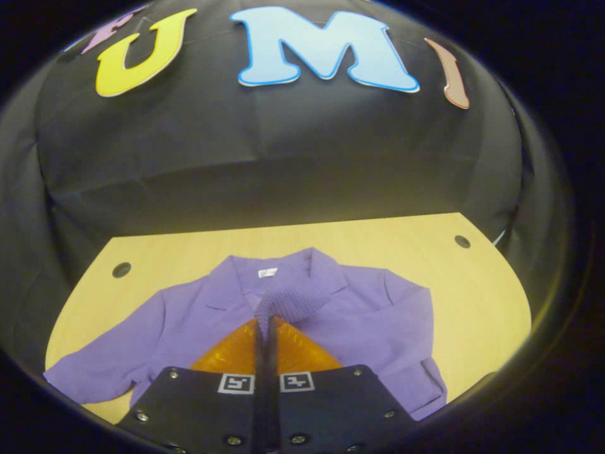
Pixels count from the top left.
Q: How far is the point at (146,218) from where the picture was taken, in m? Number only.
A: 0.403
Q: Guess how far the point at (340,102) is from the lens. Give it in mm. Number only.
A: 312
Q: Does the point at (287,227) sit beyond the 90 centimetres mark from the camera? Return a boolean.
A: false
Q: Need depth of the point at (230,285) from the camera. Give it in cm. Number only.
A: 30.8
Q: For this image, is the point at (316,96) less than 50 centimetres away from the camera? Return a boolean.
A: true
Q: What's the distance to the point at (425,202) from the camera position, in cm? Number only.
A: 49.9
